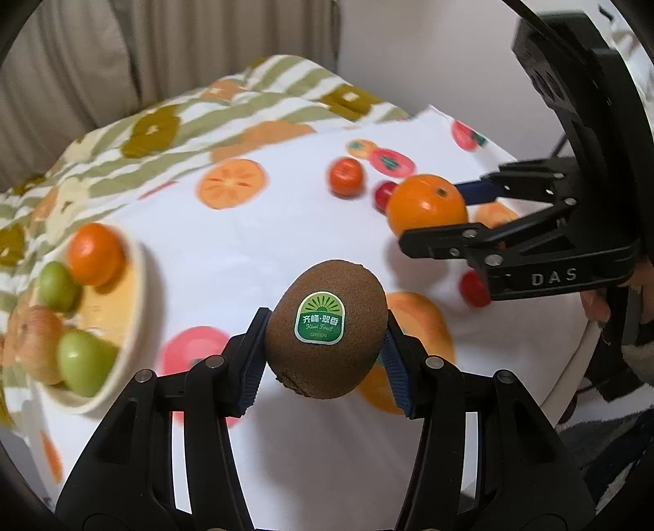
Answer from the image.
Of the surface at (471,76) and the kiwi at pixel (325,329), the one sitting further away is the surface at (471,76).
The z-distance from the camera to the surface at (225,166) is 11.3in.
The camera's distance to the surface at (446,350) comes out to 6.7in.
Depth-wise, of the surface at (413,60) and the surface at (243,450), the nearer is the surface at (243,450).
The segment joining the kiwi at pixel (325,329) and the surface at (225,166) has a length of 10.7in.
